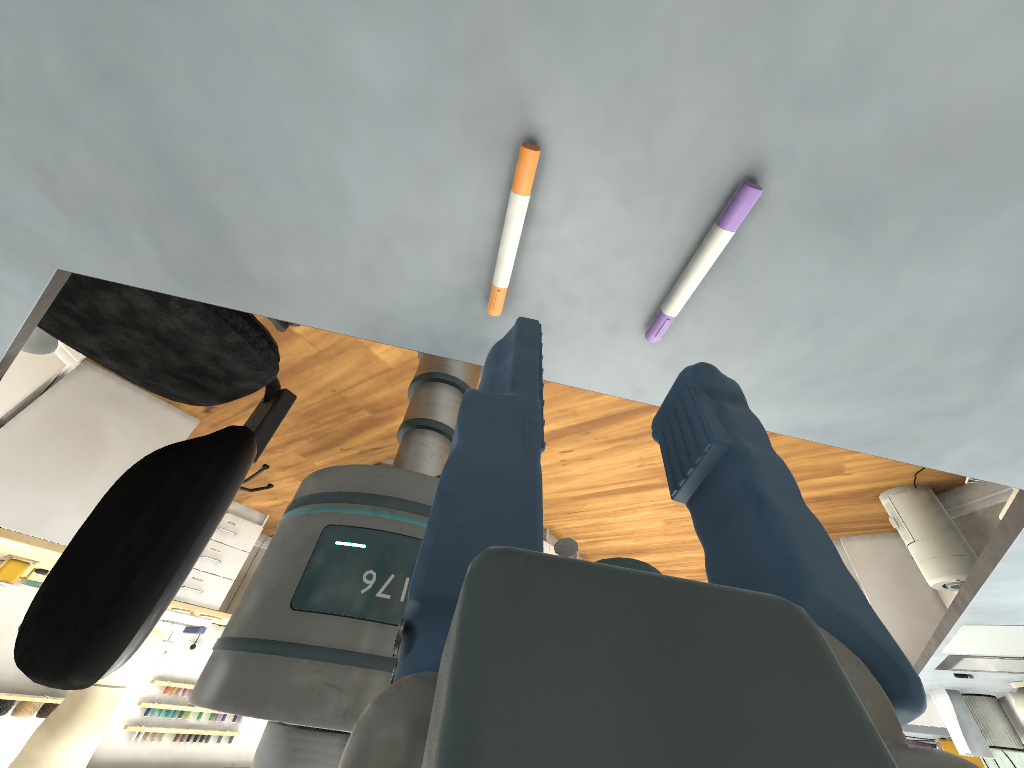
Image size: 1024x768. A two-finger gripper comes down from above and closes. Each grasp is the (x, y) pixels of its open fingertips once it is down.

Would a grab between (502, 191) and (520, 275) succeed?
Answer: No

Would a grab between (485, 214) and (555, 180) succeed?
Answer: Yes

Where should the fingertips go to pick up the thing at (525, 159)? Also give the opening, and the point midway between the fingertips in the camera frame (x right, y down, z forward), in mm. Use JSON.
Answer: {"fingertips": [[488, 234], [531, 245]], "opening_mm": 37, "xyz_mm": [-2, -120, 312]}

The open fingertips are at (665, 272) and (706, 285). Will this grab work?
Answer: Yes

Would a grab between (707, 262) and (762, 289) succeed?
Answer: No

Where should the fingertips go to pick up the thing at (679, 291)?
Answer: [[671, 265], [711, 276]]

